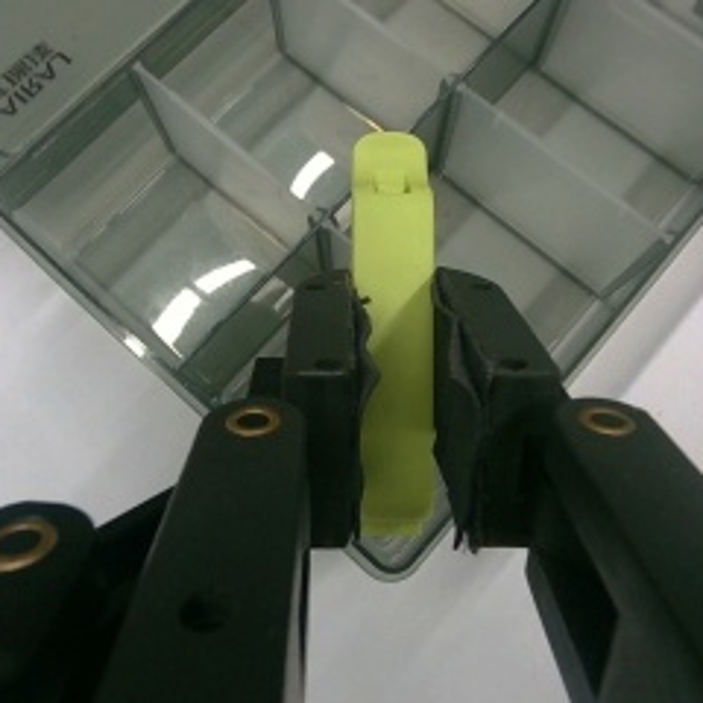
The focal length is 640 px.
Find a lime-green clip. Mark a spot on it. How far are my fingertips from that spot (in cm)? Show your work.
Where the fingertips would meet: at (376, 324), depth ~ 10.8 cm
Lime-green clip: at (393, 203), depth ~ 9.3 cm
Ahead = object depth - fingertip depth = 9.3 - 10.8 = -1.5 cm
Right of the fingertips ~ 0.2 cm
Down from the fingertips ~ -1.7 cm
Total distance = sqrt(ahead**2 + right**2 + down**2) = sqrt((-1.5)**2 + 0.2**2 + (-1.7)**2) = 2.3 cm
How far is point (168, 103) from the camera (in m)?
0.158
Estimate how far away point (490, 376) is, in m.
0.074
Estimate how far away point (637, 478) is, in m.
0.061
